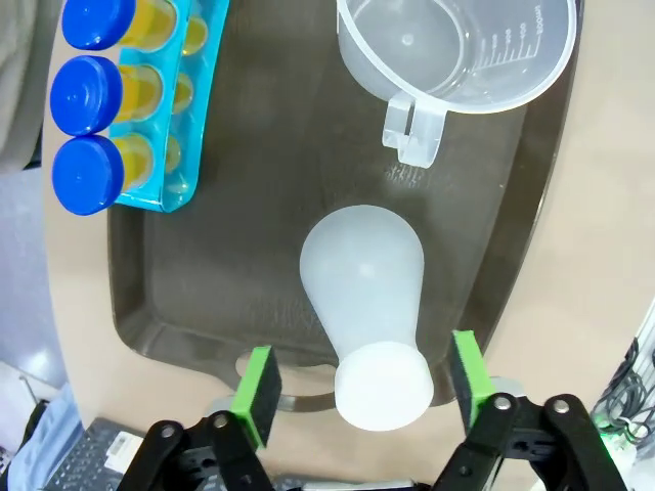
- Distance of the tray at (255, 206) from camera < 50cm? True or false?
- True
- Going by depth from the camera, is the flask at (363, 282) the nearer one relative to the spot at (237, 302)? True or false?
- True
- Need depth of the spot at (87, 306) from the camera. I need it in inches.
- The spot at (87, 306) sits about 11.3in away.
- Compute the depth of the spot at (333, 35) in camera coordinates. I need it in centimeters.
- The camera is 20.8cm from the spot at (333, 35).
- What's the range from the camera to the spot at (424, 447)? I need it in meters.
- The depth is 0.344m.
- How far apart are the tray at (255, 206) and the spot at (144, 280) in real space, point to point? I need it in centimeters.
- Best guess: 11.3cm.
